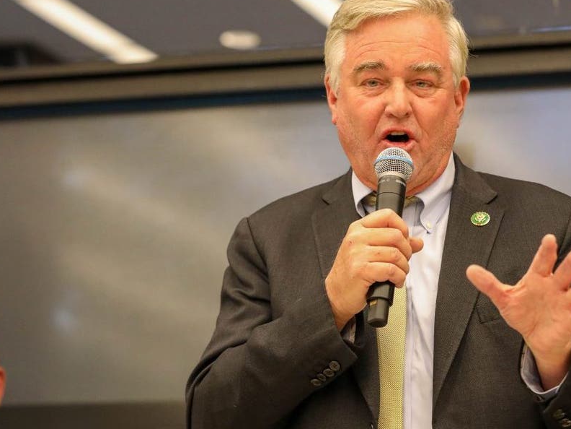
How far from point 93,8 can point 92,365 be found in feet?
4.16

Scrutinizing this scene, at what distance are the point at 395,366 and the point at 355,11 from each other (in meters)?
0.85

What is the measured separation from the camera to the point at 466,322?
15.8 feet

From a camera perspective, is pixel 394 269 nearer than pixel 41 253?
Yes

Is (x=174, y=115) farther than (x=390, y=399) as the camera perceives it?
Yes

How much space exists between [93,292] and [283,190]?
84cm

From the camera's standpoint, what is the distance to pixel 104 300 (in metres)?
8.84

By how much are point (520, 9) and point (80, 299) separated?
197 centimetres

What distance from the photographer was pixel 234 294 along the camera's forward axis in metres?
5.28

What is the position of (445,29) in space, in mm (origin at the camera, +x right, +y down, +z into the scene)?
(342, -394, 5302)

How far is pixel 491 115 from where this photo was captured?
26.8 ft

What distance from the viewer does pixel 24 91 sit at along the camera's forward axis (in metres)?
9.00

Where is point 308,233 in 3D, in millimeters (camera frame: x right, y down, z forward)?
(49, 41, 5336)

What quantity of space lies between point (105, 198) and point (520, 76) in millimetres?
1686

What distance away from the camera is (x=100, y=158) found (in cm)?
896

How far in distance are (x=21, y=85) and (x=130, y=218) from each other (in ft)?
2.13

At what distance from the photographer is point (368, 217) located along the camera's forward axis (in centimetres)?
437

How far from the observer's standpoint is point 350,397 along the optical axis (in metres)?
4.86

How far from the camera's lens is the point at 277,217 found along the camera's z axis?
546cm

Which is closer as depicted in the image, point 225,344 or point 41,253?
point 225,344

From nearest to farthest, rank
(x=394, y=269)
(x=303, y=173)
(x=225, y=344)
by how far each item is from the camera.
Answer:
(x=394, y=269) → (x=225, y=344) → (x=303, y=173)

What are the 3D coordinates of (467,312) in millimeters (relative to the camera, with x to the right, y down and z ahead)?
(353, 189, 4830)

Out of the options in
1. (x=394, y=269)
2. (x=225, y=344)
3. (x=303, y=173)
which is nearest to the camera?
(x=394, y=269)
